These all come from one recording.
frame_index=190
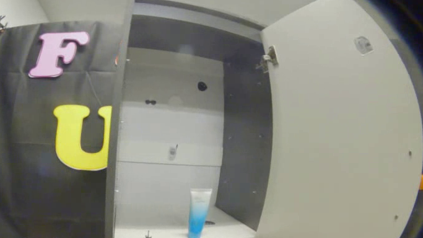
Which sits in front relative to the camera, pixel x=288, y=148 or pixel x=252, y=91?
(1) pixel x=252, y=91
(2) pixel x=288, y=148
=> (2) pixel x=288, y=148
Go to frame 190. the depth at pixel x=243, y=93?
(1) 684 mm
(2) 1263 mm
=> (1) 684 mm
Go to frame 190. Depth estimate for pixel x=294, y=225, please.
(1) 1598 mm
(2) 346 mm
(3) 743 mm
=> (2) 346 mm
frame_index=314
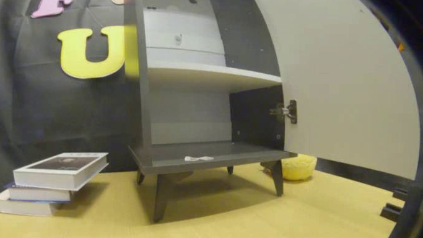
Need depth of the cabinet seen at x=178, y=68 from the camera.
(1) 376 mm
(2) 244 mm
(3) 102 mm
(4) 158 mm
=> (1) 376 mm
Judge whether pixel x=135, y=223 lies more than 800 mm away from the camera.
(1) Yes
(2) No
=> (2) No
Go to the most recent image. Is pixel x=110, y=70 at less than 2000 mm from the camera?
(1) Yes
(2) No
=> (1) Yes
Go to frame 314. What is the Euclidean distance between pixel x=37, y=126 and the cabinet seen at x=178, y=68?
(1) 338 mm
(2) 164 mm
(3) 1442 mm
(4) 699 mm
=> (4) 699 mm
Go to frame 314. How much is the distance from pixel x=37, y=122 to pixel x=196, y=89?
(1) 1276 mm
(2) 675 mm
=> (2) 675 mm
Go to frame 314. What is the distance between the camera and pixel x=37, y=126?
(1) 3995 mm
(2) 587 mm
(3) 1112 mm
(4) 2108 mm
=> (2) 587 mm
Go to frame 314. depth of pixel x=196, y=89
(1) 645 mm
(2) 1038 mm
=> (1) 645 mm
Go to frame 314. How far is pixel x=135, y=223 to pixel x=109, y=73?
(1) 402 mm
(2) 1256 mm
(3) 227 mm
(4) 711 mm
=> (4) 711 mm
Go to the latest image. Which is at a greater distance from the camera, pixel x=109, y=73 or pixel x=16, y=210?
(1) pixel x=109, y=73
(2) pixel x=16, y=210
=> (1) pixel x=109, y=73
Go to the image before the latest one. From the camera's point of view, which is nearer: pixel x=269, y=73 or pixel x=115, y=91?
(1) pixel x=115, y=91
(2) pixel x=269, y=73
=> (1) pixel x=115, y=91
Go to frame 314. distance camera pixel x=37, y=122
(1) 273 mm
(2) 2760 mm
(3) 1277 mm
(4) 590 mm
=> (4) 590 mm
